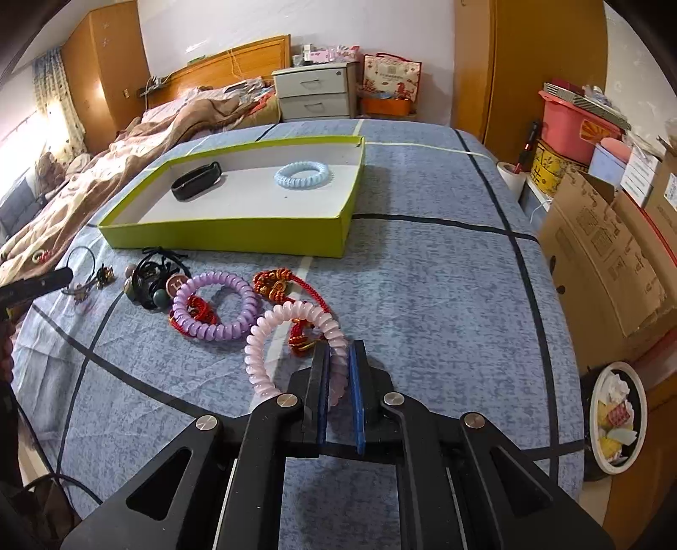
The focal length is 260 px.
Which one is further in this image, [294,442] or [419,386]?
[419,386]

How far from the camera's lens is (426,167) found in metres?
0.250

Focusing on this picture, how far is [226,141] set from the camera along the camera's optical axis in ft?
1.253

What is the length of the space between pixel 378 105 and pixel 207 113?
3.184 ft

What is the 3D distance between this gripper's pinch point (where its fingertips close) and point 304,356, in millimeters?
18

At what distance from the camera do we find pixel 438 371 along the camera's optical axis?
117 millimetres

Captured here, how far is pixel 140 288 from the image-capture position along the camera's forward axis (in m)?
0.158

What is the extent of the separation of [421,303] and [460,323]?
0.085 ft

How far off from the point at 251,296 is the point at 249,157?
205mm

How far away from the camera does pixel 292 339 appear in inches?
5.05

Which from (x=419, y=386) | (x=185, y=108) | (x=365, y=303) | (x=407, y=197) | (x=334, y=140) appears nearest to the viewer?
(x=419, y=386)

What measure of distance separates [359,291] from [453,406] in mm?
84

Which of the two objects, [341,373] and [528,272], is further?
[528,272]

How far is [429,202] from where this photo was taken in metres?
0.206

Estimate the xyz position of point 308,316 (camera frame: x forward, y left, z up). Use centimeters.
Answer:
(12.7, 1.4, -1.6)

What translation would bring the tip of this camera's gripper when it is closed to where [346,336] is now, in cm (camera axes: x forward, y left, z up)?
(0.6, -0.4, 0.9)

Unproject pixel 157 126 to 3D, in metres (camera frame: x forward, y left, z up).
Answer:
(1.052, 1.064, 0.934)

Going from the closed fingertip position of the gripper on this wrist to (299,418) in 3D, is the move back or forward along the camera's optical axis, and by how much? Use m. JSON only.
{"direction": "back", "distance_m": 0.056}

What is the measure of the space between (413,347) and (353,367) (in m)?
0.043

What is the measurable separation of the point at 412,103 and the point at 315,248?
63.47 inches

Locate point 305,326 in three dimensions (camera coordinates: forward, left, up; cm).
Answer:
(13.5, 1.7, -2.2)

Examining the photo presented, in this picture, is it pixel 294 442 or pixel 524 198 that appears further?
pixel 524 198

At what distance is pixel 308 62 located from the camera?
1073mm

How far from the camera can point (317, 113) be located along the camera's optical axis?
3.878 ft

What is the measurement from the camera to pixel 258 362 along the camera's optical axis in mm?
116

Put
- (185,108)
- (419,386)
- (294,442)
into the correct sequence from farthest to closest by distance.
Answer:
(185,108), (419,386), (294,442)

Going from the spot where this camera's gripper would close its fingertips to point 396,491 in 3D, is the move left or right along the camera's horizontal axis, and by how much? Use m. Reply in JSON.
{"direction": "right", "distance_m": 0.024}
